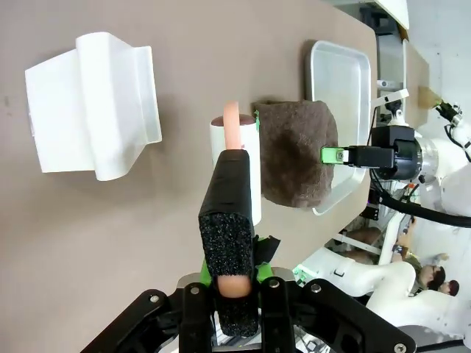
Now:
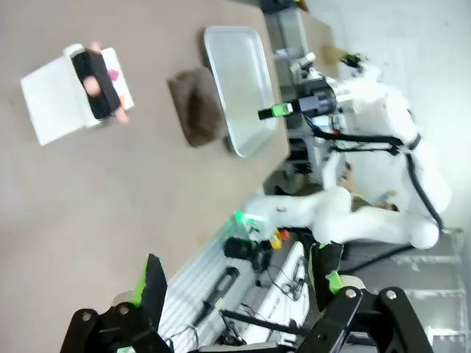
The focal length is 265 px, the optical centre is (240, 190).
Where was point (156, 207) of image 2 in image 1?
[193, 269]
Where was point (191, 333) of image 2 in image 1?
out of view
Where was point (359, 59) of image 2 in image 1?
[456, 113]
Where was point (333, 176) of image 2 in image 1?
[395, 229]
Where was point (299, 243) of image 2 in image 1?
hidden
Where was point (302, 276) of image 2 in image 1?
hidden
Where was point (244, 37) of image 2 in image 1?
[353, 62]
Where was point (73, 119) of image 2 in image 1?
[80, 156]
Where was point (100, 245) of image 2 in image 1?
[107, 307]
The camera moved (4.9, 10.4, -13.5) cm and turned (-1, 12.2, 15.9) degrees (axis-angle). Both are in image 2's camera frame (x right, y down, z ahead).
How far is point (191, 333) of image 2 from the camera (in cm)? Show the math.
Same point in image 1: out of view, so can't triangulate
Estimated depth ≈ 79.4 cm
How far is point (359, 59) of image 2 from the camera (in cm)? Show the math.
Same point in image 1: (456, 113)
Lens distortion: too large to triangulate
Estimated depth ≈ 185.1 cm
